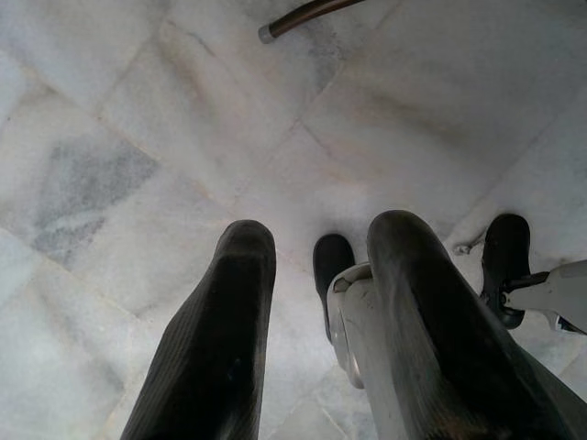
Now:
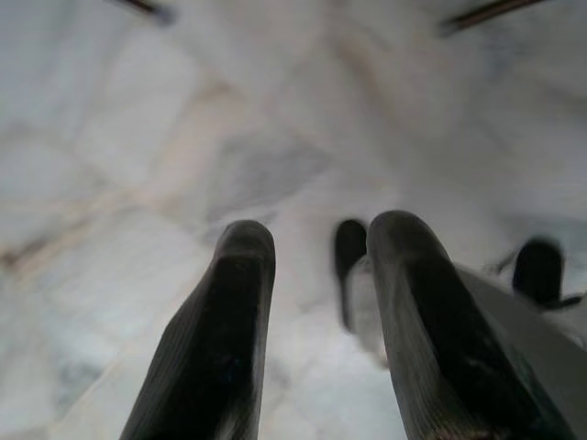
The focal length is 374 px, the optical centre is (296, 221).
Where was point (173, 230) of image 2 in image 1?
[4, 236]
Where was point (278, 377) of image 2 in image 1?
[112, 380]
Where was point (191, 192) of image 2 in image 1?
[20, 198]
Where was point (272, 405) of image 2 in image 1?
[108, 408]
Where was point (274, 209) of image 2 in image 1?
[104, 215]
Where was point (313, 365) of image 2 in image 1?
[146, 368]
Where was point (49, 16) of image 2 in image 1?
out of view
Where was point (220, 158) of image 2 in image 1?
[49, 163]
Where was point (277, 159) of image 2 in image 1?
[106, 164]
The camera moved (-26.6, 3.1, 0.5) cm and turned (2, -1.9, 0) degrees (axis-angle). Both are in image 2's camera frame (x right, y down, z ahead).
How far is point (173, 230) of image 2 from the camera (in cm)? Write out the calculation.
In image 1: (4, 236)
Lens distortion: small
With the camera's turn undone = (4, 236) rotated by (-2, 1.9, 0) degrees = (23, 249)
Disparity in x = 23 - 173 = -150 px
Pixels from centre = 23 - 296 = -273 px
Depth = (focal length × move right - pixels from centre × move ahead) / disparity = (374 × (-26.6) - (-273) × 0.5) / (-150) = (-9948.4 - (-136.5)) / (-150) = -9811.9 / (-150) = 65.4 cm
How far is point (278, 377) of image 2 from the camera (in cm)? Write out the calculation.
In image 1: (112, 380)
Lens distortion: small
With the camera's turn undone = (112, 380) rotated by (-2, 1.9, 0) degrees = (124, 393)
Disparity in x = 124 - 278 = -154 px
Pixels from centre = 124 - 296 = -172 px
Depth = (focal length × move right - pixels from centre × move ahead) / disparity = (374 × (-26.6) - (-172) × 0.5) / (-154) = (-9948.4 - (-86)) / (-154) = -9862.4 / (-154) = 64.0 cm
